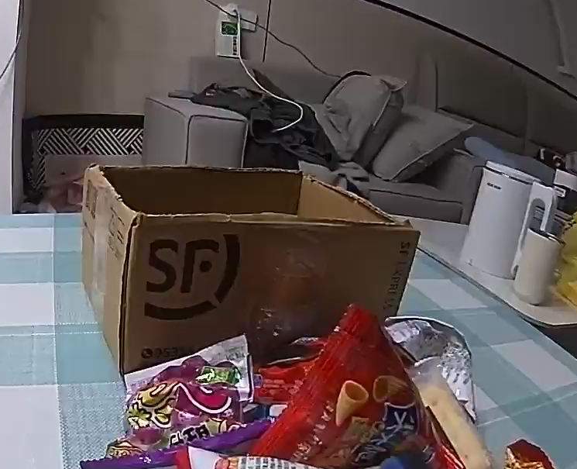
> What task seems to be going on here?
Snack packets seem to be getting packed into or unpacked from a cardboard box.
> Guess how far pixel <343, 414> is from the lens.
0.20 meters.
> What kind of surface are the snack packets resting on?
A table with a checked cloth.
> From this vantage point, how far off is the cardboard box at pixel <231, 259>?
0.32 meters.
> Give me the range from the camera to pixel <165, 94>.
2.49 meters.
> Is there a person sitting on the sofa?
No, nobody is there.
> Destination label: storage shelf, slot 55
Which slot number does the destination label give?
The label gives slot 55.
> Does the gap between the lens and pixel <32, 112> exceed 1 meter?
Yep.
